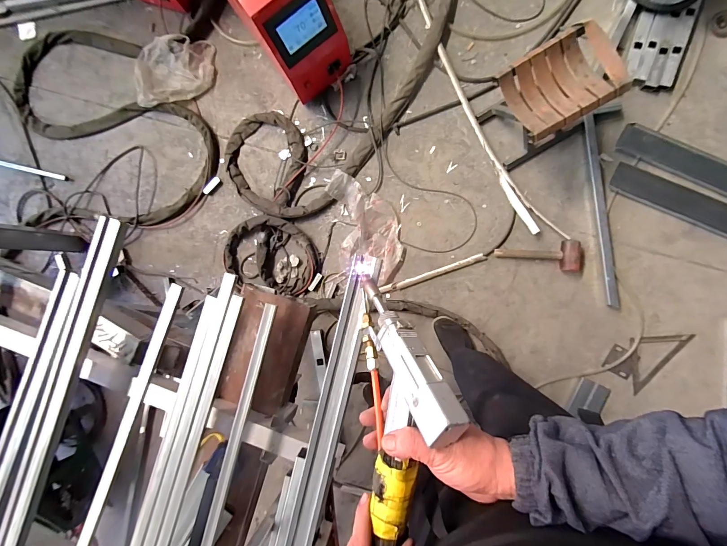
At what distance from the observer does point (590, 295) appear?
46.66 inches

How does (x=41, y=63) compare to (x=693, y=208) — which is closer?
(x=693, y=208)

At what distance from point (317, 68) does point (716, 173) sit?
1.416m

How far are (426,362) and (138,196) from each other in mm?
1488

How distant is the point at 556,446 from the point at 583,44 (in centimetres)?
117.6

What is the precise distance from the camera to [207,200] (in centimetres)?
135.8

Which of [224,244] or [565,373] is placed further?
[224,244]

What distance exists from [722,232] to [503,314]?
770 millimetres

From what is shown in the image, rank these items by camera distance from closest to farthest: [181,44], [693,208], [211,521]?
[211,521], [693,208], [181,44]

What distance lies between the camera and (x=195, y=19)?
4.419ft

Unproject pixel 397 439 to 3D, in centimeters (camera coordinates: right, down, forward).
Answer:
(3.4, 16.5, 32.6)

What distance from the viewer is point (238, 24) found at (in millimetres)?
1385

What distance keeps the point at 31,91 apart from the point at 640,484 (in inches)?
87.79

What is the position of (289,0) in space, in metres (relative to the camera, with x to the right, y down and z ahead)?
(-0.221, -0.815, 0.988)

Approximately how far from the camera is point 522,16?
121.7 cm

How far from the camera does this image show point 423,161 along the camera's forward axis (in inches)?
50.97

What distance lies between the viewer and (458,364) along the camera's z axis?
1160 millimetres

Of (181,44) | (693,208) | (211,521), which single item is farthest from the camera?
(181,44)

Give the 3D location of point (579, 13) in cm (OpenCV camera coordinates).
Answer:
(78.3, -94.0, 119.7)

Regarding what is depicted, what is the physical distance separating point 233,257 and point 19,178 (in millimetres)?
1049

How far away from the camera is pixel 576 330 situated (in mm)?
1198

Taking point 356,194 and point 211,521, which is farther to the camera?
point 356,194

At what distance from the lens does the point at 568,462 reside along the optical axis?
0.286 meters
